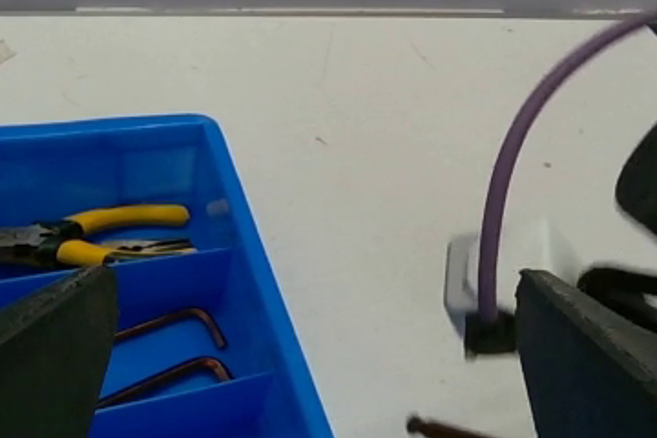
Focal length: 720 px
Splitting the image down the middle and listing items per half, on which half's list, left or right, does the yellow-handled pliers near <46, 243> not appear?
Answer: right
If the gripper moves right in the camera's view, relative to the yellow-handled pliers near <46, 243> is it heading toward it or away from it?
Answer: away from it
